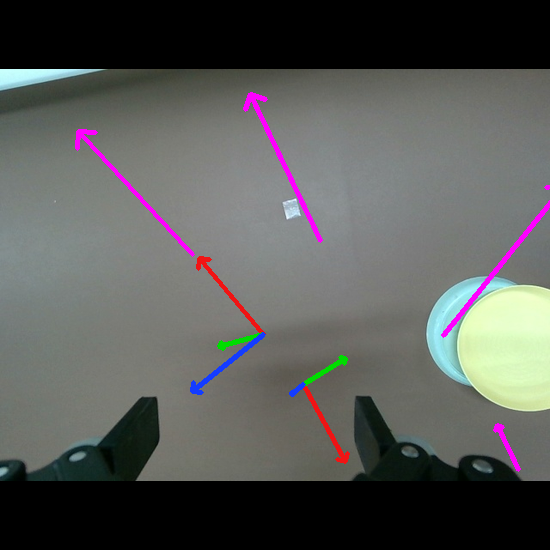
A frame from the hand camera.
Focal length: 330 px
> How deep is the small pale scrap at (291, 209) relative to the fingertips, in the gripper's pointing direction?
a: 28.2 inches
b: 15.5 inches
b
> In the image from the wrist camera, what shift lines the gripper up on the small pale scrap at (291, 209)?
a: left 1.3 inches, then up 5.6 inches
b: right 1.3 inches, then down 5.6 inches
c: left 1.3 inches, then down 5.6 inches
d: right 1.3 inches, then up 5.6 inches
d
